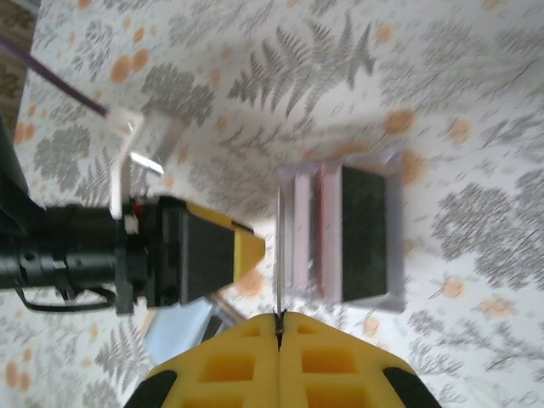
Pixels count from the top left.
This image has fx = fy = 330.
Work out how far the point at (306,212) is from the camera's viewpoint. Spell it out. Twenty-five centimetres.
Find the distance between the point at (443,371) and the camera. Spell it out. Twenty-four centimetres.
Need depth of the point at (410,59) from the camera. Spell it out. Twenty-seven centimetres.
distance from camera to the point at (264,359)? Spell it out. Seven centimetres.
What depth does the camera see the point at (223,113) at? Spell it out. Thirty-six centimetres.
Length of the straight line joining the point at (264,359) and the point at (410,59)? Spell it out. Twenty-eight centimetres.
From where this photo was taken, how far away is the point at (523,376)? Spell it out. Twenty-two centimetres.
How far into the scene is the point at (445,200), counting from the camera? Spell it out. Twenty-five centimetres.
